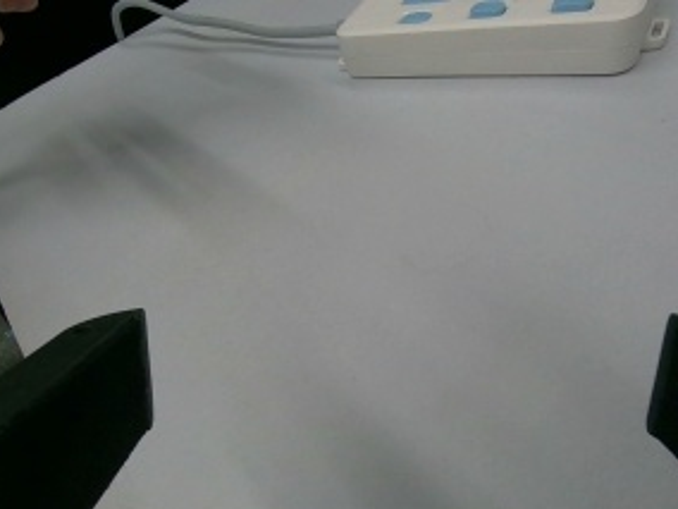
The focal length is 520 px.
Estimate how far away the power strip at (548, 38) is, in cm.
27.1
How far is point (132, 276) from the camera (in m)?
0.264
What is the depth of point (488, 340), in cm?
17.8
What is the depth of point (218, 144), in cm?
32.5
